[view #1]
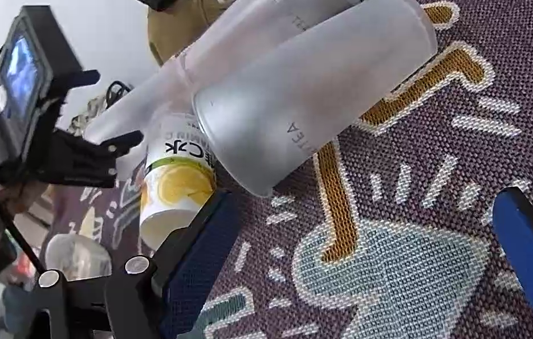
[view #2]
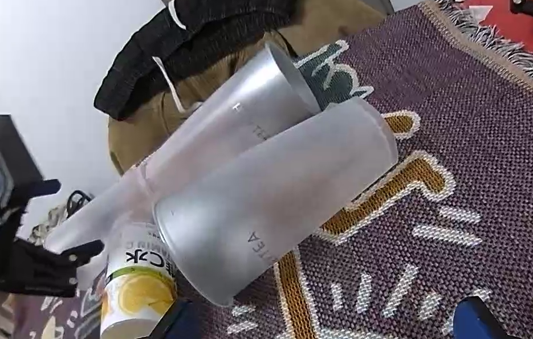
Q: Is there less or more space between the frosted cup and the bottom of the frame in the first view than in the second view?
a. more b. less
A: a
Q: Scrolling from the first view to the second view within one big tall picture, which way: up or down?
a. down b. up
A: b
